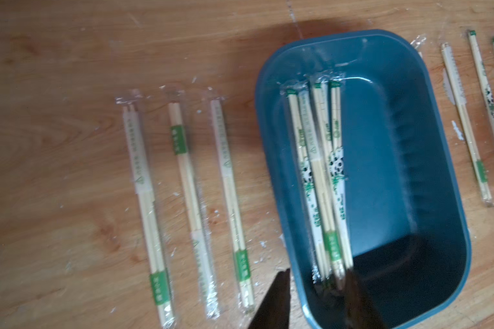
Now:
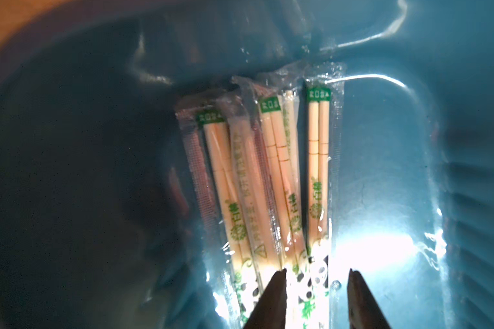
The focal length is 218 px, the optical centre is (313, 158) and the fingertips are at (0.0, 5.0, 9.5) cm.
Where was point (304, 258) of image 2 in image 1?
[332, 155]
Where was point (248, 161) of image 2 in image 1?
[307, 110]
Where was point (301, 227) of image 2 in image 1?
[330, 142]
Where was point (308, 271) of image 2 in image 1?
[334, 162]
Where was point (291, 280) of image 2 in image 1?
[327, 164]
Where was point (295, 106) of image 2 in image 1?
[326, 89]
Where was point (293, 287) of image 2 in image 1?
[328, 168]
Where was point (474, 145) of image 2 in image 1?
[399, 102]
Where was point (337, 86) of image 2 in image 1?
[342, 81]
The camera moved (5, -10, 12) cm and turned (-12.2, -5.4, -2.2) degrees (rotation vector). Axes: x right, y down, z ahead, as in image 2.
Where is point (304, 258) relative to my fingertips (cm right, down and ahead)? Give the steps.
Match in image 1: (332, 155)
Lens distortion: small
With the camera's turn undone = (332, 155) rotated by (12.2, 5.4, 2.2) degrees = (355, 109)
Shift in y = 109 - 258 = -149 px
Pixels from centre = 109 - 158 = -49 px
Depth = (focal length * move down - pixels from centre * move ahead) / shift = (218 * (-10) - (-49) * 12) / (-149) = (-2180 - (-588)) / (-149) = -1592 / (-149) = 10.7 cm
Right of the camera ≈ -0.4 cm
Down from the camera ≈ 4.6 cm
From the fingertips = (right, down, depth) - fingertips = (-0.4, 4.6, 10.7) - (0.0, 5.0, 9.5) = (-0.4, -0.4, 1.2) cm
Would the fingertips close on that exact spot? maybe
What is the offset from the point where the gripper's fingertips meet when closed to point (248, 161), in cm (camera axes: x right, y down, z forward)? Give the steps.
Match in image 1: (307, 110)
Lens distortion: small
With the camera's turn undone = (307, 110) rotated by (12.2, 5.4, 2.2) degrees = (331, 58)
Shift in y = 58 - 161 = -103 px
Pixels from centre = 58 - 158 = -100 px
Depth = (focal length * move down - pixels from centre * move ahead) / shift = (218 * (-10) - (-100) * 12) / (-103) = (-2180 - (-1200)) / (-103) = -980 / (-103) = 9.5 cm
Right of the camera = (x - centre x) * depth / focal length = (248 - 313) * 9.5 / 218 = -2.8 cm
Down from the camera = (y - centre y) * depth / focal length = (161 - 158) * 9.5 / 218 = 0.1 cm
From the fingertips = (right, down, depth) - fingertips = (-2.8, 0.1, 9.5) - (0.0, 5.0, 9.5) = (-2.8, -4.9, 0.0) cm
Would the fingertips close on that exact spot? no
